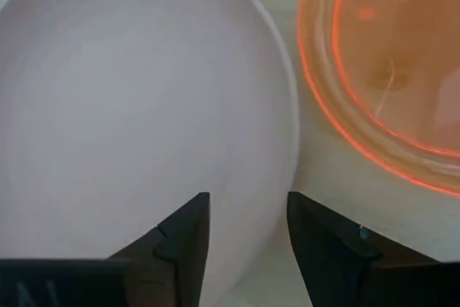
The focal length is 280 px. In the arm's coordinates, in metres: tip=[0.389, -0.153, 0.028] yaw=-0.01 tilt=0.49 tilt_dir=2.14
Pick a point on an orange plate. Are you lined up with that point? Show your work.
Orange plate: pixel (399, 77)
Going straight down, the gripper lands at: (254, 197)
Offset right in the image ~ 0.060 m
Offset up in the image ~ 0.052 m
Image right, in the arm's axes = (cos(yaw), sin(yaw)) = (cos(-0.01), sin(-0.01)) = (1.000, -0.010)
Image up, in the arm's axes = (-sin(yaw), cos(yaw)) = (0.010, 1.000)
Move = offset right * image right + offset up * image up = 0.060 * (1.000, -0.010) + 0.052 * (0.010, 1.000) = (0.061, 0.051) m
Goal = tip + move = (0.389, -0.153) + (0.061, 0.051) = (0.450, -0.102) m
Distance to move = sqrt(0.061**2 + 0.051**2) = 0.080 m
Lined up (within 0.02 m)? 0.080 >= 0.02, so no
